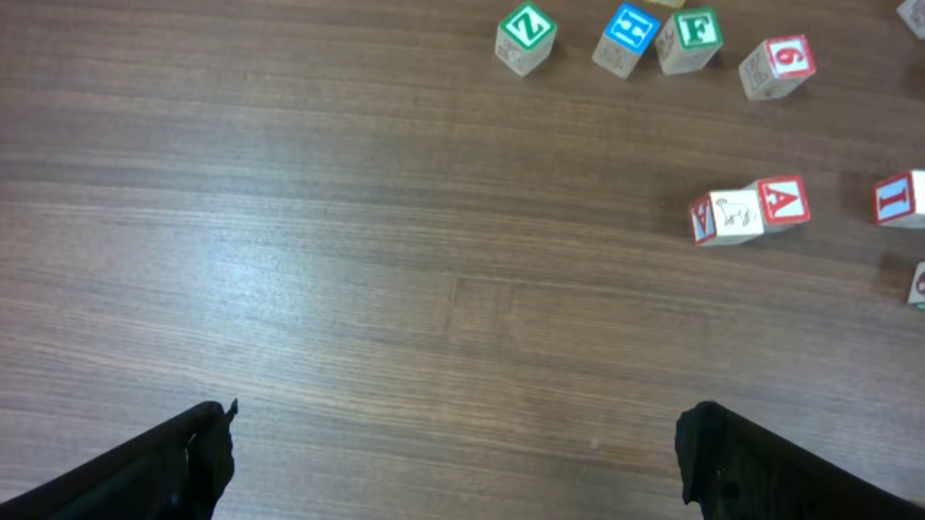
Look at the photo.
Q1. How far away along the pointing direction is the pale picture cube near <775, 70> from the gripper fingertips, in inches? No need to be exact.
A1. 11

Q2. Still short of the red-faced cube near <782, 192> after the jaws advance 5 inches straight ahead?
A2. yes

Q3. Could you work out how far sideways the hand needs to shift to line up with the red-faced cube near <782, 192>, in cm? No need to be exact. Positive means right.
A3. 20

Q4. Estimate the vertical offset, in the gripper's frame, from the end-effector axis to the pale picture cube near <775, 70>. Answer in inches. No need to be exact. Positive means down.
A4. -2

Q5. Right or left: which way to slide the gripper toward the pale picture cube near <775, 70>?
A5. right

